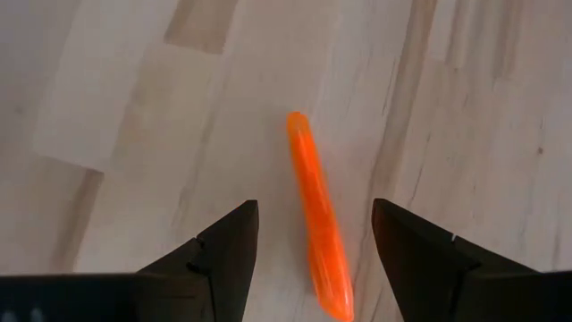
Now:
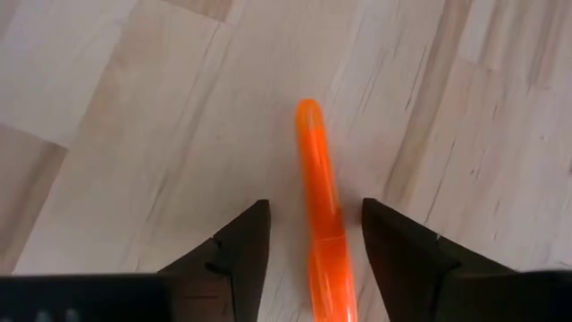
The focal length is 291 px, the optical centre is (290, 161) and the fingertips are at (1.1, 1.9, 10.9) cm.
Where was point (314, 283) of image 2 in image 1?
[314, 269]
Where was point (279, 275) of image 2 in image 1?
[284, 263]
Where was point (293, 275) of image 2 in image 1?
[296, 262]
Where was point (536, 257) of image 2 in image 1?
[513, 233]
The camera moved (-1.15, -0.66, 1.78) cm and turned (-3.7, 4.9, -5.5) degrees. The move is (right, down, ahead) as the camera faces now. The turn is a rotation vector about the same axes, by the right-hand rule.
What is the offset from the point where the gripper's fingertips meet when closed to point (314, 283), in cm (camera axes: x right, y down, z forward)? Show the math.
In image 1: (314, 269)
Lens distortion: small
Corrected for the turn = (314, 269) rotated by (3.7, -4.9, 5.5) degrees = (280, 248)
Parallax in y = 248 - 283 = -35 px
Pixels from centre = 248 - 161 = 87 px
Depth = (focal length * move down - pixels from centre * move ahead) / parallax = (291 * (-0.66) - 87 * 1.78) / (-35) = (-192.06 - 154.86) / (-35) = -346.92 / (-35) = 9.9 cm
Right of the camera = (x - centre x) * depth / focal length = (314 - 290) * 9.9 / 291 = 0.8 cm
Down from the camera = (y - centre y) * depth / focal length = (283 - 161) * 9.9 / 291 = 4.2 cm
From the fingertips = (right, down, depth) - fingertips = (0.8, 4.2, 9.9) - (1.1, 1.9, 10.9) = (-0.3, 2.3, -1.0) cm
Would closing now pinch that exact spot? no
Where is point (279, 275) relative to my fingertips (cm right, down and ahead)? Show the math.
In image 1: (284, 263)
Lens distortion: small
Corrected for the turn = (284, 263) rotated by (3.7, -4.9, 5.5) degrees = (251, 241)
Parallax in y = 241 - 275 = -34 px
Pixels from centre = 241 - 161 = 80 px
Depth = (focal length * move down - pixels from centre * move ahead) / parallax = (291 * (-0.66) - 80 * 1.78) / (-34) = (-192.06 - 142.4) / (-34) = -334.46 / (-34) = 9.8 cm
Right of the camera = (x - centre x) * depth / focal length = (279 - 290) * 9.8 / 291 = -0.4 cm
Down from the camera = (y - centre y) * depth / focal length = (275 - 161) * 9.8 / 291 = 3.8 cm
From the fingertips = (right, down, depth) - fingertips = (-0.4, 3.8, 9.8) - (1.1, 1.9, 10.9) = (-1.5, 1.9, -1.1) cm
Would closing now pinch that exact spot? maybe
